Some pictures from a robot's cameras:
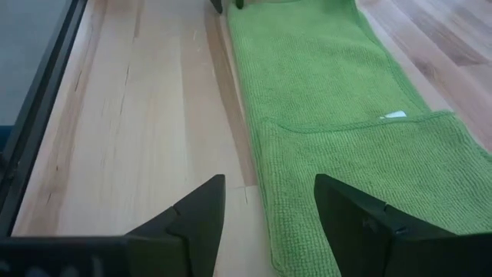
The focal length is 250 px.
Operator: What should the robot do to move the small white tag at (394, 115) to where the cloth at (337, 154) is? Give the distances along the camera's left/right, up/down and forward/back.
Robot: Left by 5.4 cm, down by 2.9 cm and back by 2.3 cm
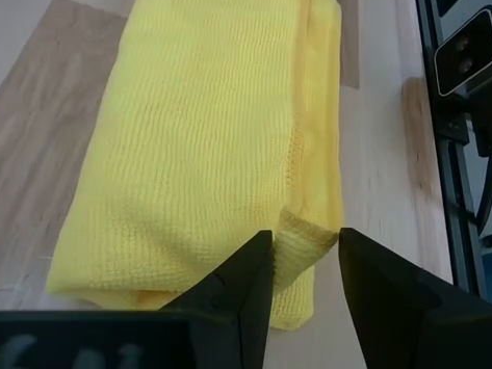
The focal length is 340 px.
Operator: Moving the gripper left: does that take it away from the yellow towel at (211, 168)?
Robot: No
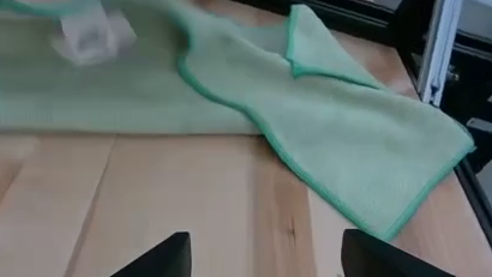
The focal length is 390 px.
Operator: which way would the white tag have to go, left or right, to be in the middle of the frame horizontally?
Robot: Right
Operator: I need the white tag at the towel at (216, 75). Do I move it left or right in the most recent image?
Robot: Right
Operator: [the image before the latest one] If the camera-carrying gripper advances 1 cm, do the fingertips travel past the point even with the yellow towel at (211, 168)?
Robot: No
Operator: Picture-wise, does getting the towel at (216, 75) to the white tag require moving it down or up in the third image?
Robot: Up
